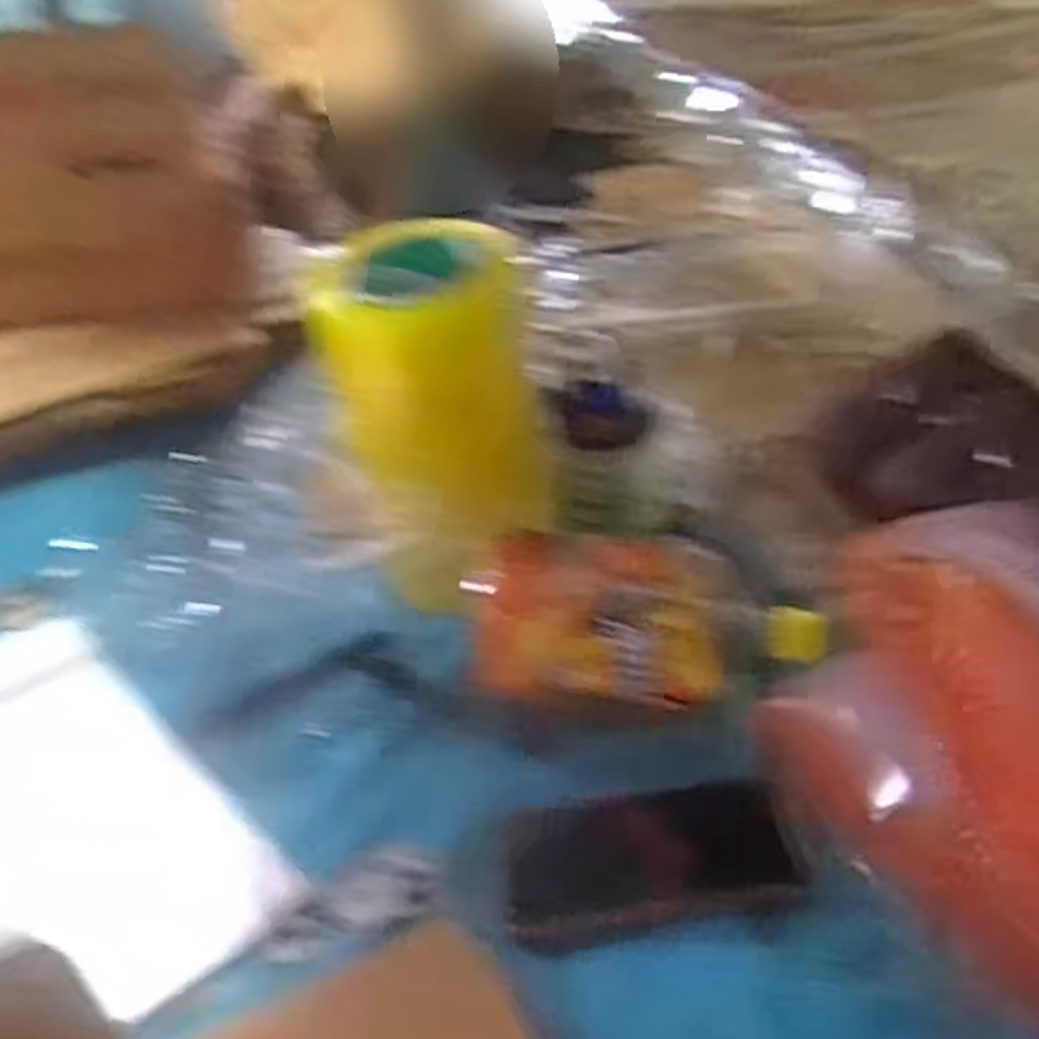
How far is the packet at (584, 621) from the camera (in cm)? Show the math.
Edge pixels: (474, 621), (719, 621)
True size parallel to the image plane ≈ 14.0 cm
Apparent size = 719 − 474 = 245 px
Focal length ≈ 1070 px
Depth = focal length × true size / apparent size = 1070 × 14.0 / 245 = 61.1 cm
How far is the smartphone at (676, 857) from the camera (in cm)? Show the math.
Edge pixels: (507, 888), (794, 841)
True size parallel to the image plane ≈ 14.7 cm
Apparent size = √((794 − 507)² + (888 − 841)²) = 291 px
Depth = focal length × true size / apparent size = 1070 × 14.7 / 291 = 54.1 cm
